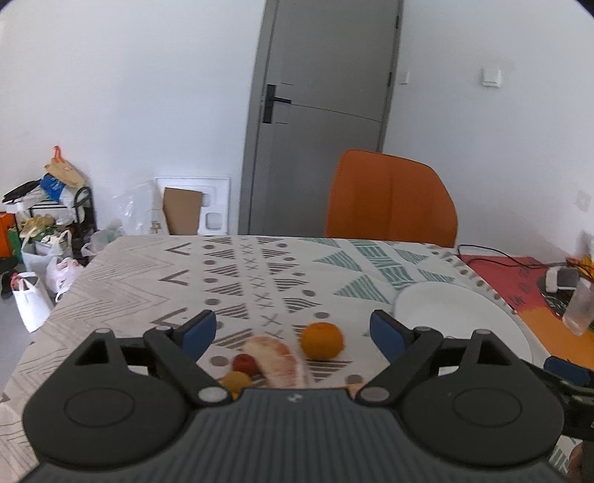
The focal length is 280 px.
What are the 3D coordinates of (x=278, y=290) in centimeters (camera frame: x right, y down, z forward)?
(-2.1, 5.5, 35.6)

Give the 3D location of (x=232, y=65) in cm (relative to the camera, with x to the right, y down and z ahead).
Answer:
(-35.0, -102.6, 127.9)

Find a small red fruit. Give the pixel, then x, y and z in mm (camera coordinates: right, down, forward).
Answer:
[245,364], at (-43, 102, 226)

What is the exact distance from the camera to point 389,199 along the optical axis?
2.664ft

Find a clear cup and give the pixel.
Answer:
[579,310]

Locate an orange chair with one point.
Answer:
(392,199)

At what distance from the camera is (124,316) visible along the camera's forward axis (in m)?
0.268

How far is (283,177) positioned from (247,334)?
1.469m

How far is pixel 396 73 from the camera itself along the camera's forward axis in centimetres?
143.9

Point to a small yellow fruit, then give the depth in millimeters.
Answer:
[236, 381], 204 millimeters

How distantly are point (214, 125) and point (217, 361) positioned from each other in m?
1.485

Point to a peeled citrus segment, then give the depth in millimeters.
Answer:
[277, 360], 241 millimeters

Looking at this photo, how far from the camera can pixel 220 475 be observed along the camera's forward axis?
0.115 ft

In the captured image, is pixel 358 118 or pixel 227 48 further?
pixel 358 118

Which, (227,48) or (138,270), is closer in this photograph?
(138,270)

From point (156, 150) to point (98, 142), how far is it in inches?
16.21

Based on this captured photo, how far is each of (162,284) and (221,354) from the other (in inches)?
5.69

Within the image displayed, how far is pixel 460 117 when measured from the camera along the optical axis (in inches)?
39.48

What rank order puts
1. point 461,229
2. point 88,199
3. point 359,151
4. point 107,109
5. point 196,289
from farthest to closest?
point 88,199 → point 107,109 → point 461,229 → point 359,151 → point 196,289

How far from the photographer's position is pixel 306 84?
1.416 meters

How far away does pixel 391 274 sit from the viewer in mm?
434

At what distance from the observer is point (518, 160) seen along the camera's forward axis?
73.0 cm
